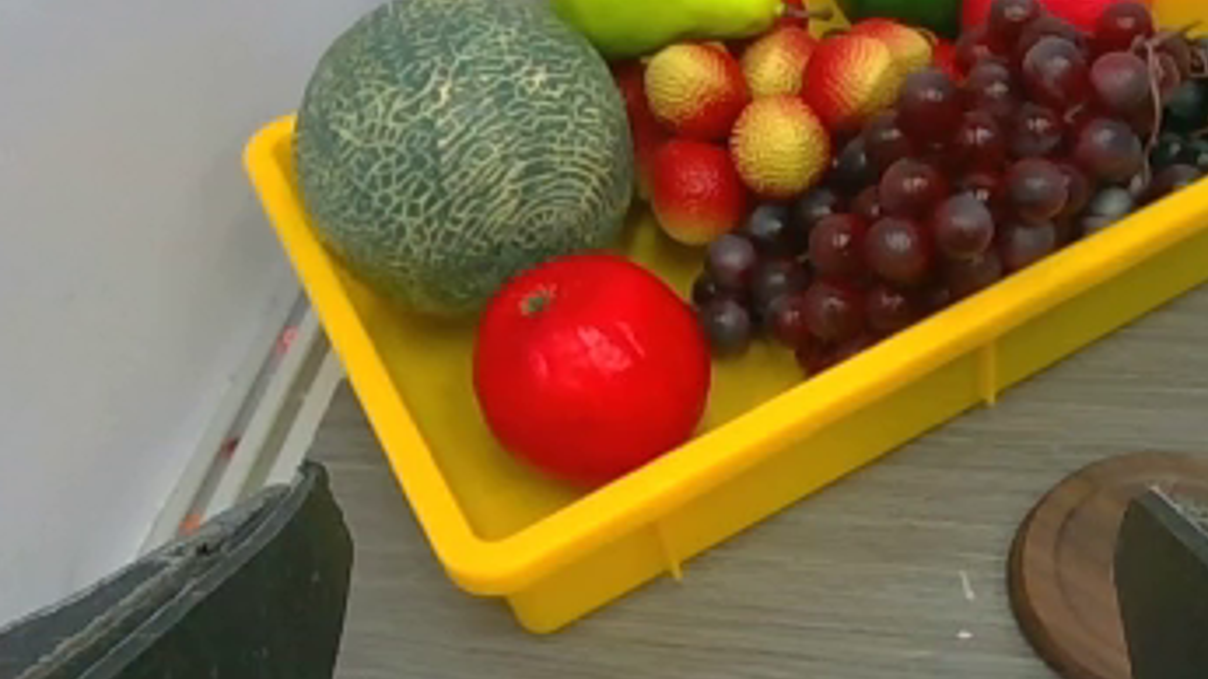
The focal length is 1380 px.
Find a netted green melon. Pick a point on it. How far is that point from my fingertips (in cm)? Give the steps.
Where the fingertips would meet: at (739, 529), depth ≈ 14.9 cm
Netted green melon: at (460, 134), depth ≈ 44.7 cm
Forward = object depth - fingertip depth = 44.7 - 14.9 = 29.8 cm
Right of the fingertips ≈ -9.7 cm
Down from the fingertips ≈ -9.2 cm
Total distance = √(forward² + right² + down²) = √(29.8² + (-9.7)² + (-9.2)²) = 32.7 cm
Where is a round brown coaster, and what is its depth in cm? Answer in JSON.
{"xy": [1066, 544], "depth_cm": 42.8}
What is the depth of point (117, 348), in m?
0.512
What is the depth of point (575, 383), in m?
0.427
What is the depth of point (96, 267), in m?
0.496
